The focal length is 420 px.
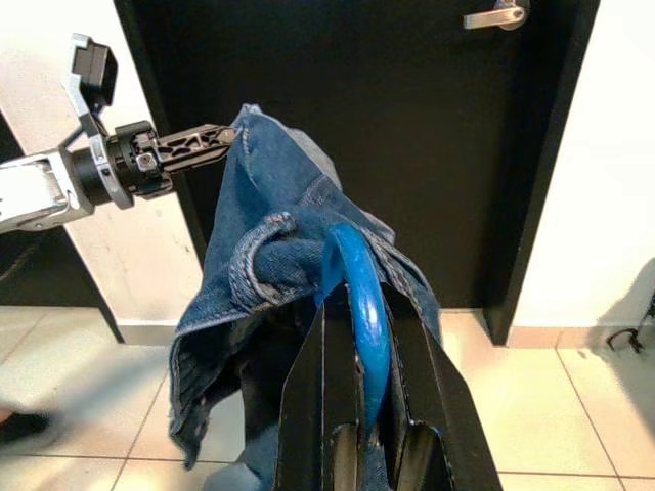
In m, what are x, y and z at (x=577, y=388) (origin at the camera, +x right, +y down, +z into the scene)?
(0.631, 0.376, 1.040)

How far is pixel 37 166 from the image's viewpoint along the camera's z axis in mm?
313

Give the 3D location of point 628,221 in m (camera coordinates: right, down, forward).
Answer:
(0.663, -0.039, 0.909)

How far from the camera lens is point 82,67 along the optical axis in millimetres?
319

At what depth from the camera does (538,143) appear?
2.790 feet

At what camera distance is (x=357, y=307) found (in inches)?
3.07

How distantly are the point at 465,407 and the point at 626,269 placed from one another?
3.720ft

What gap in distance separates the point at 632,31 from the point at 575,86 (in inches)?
4.53

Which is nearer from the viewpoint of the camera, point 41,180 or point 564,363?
point 41,180

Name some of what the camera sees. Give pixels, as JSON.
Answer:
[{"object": "denim", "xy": [267, 247]}, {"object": "hanger", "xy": [360, 287]}]

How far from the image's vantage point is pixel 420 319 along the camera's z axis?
0.084 metres

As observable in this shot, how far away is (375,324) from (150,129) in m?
0.323

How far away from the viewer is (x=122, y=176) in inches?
12.96

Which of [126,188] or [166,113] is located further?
[166,113]

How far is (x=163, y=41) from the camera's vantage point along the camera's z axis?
81.0 cm

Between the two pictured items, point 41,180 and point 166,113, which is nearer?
point 41,180

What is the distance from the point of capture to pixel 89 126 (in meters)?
0.326

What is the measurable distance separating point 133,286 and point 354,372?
1.156 meters
